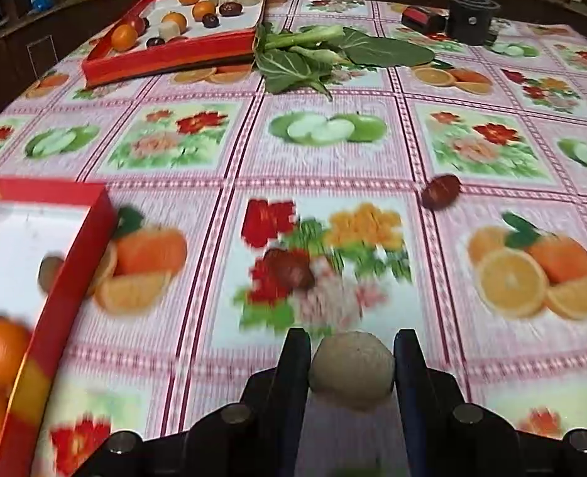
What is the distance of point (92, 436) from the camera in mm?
138

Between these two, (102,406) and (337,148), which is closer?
(102,406)

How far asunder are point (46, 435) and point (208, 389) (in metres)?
0.087

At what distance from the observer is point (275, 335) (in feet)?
0.555

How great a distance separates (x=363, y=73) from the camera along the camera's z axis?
342mm

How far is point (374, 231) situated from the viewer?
20.8 cm

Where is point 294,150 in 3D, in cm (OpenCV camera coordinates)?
(0.0, -5.9, 25.8)

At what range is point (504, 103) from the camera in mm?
310

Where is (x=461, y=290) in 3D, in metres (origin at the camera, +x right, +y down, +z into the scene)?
(0.083, 0.026, 0.179)

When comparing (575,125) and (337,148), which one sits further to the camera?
(575,125)

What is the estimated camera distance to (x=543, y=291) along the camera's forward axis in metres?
0.174

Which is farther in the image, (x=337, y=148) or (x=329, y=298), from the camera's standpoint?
(x=337, y=148)

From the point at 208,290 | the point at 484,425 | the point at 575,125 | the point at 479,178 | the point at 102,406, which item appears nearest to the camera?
the point at 484,425

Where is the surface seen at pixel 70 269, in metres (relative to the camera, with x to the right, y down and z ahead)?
(-0.113, 0.015, 0.171)

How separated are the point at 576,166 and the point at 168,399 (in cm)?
32.0

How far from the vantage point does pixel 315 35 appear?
355 millimetres

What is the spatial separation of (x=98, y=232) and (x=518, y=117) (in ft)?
1.119

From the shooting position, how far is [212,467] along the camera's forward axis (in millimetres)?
63

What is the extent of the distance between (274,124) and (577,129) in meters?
0.281

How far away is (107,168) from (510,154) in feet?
0.985

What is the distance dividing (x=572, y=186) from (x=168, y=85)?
36.7cm

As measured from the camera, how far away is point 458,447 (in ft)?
0.222

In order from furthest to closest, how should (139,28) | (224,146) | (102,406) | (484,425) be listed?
(139,28) → (224,146) → (102,406) → (484,425)
